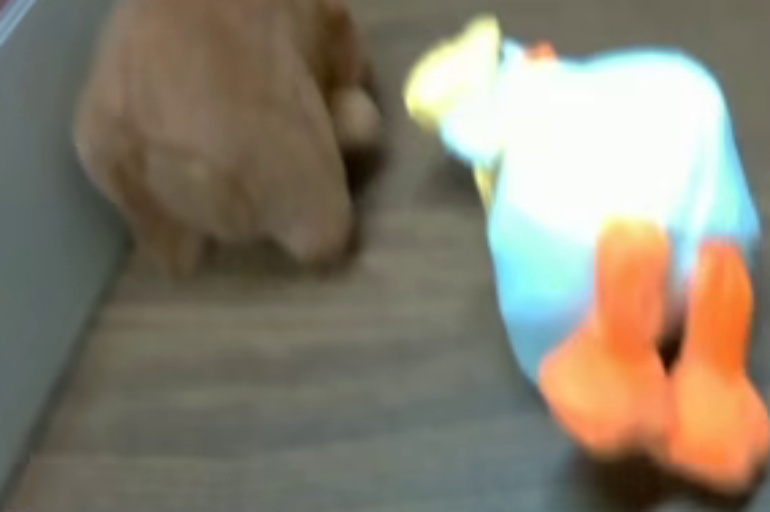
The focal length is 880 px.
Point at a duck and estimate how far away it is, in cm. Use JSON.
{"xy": [592, 136], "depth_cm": 21.9}
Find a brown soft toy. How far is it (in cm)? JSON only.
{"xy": [226, 109], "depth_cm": 26.3}
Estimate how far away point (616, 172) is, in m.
0.21
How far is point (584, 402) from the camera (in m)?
0.21
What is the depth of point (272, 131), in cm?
26.7
